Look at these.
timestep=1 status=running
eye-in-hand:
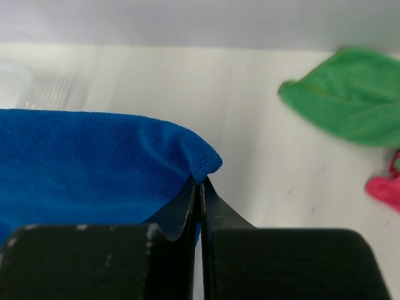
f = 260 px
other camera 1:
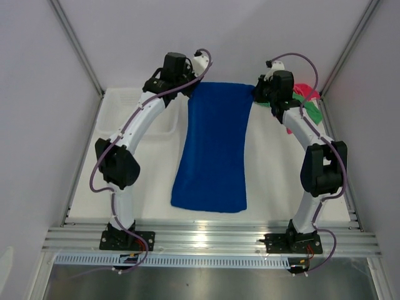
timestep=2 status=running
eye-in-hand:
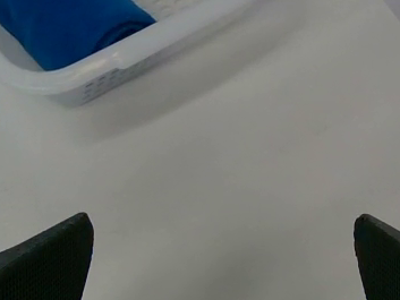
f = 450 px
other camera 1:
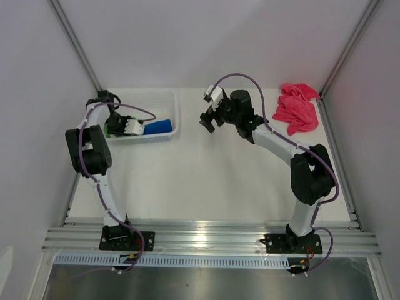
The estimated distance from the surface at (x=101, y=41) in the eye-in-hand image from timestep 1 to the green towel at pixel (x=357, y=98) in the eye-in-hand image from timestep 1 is 43.6 centimetres.
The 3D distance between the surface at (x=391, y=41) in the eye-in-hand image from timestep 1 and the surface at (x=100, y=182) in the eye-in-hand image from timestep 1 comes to 37.2 centimetres.
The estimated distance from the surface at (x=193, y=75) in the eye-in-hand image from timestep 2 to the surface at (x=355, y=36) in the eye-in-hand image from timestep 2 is 17.0 centimetres.
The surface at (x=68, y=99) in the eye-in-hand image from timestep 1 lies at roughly 48.0 centimetres from the camera.
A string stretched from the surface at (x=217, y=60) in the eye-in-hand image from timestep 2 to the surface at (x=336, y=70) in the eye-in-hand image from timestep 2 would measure 11.2 centimetres.
